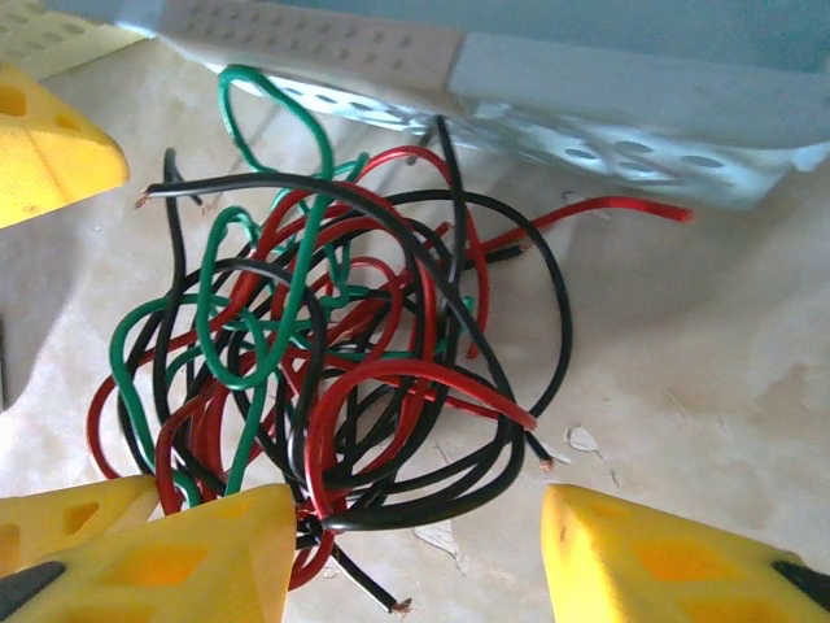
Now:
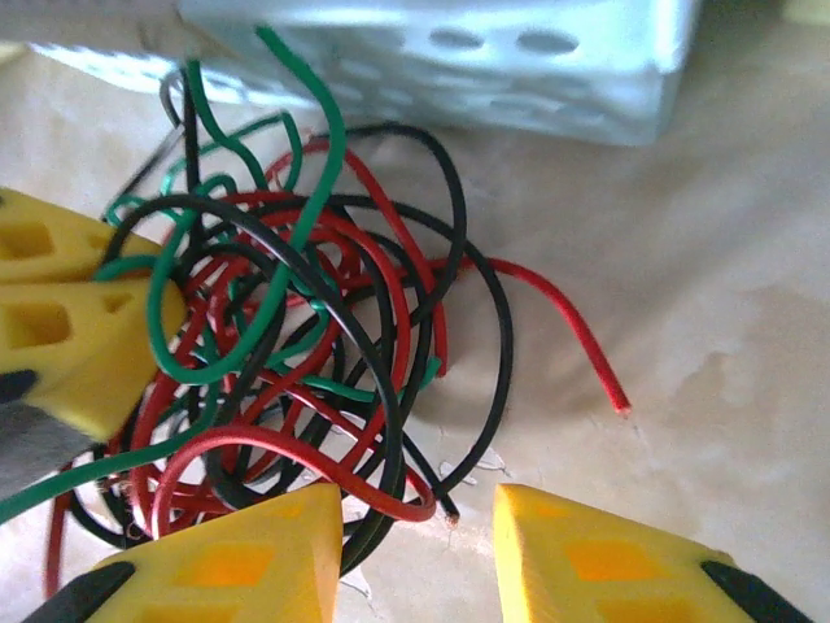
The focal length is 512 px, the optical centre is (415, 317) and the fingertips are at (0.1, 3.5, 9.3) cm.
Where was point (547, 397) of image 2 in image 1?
[642, 391]
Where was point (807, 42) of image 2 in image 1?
out of view
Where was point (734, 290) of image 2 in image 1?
[819, 311]
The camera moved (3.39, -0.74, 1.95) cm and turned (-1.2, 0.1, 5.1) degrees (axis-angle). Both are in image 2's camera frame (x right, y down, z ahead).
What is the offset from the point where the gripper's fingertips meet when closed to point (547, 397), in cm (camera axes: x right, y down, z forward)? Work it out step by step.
Match in image 1: (642, 391)
Lens distortion: small
Without the rotation = (642, 391) rotated by (1.2, -0.1, -5.1) degrees = (646, 360)
Disparity in x = 646 - 547 = 99 px
Pixels from centre = 646 - 415 = 231 px
Depth = (focal length × move right - pixels from centre × move ahead) / disparity = (512 × 3.39 - 231 × 1.95) / 99 = (1735.68 - 450.45) / 99 = 1285.23 / 99 = 13.0 cm
Right of the camera = (x - centre x) × depth / focal length = (547 - 415) × 13.0 / 512 = 3.4 cm
Down from the camera = (y - centre y) × depth / focal length = (397 - 317) × 13.0 / 512 = 2.0 cm
Offset = (right, down, depth) - fingertips = (3.4, 2.0, 13.0) - (0.1, 3.5, 9.3) = (3.3, -1.5, 3.7) cm
Would closing now pinch that exact spot? no
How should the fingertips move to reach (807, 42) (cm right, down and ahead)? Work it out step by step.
Match in image 1: out of view, so can't triangulate
Estimated depth ≈ 10.7 cm
Right of the camera = (x - centre x) × depth / focal length = (807 - 415) × 10.7 / 512 = 8.2 cm
Down from the camera = (y - centre y) × depth / focal length = (42 - 317) × 10.7 / 512 = -5.7 cm
Offset = (right, down, depth) - fingertips = (8.2, -5.7, 10.7) - (0.1, 3.5, 9.3) = (8.1, -9.2, 1.4) cm
Would closing now pinch that exact spot? no
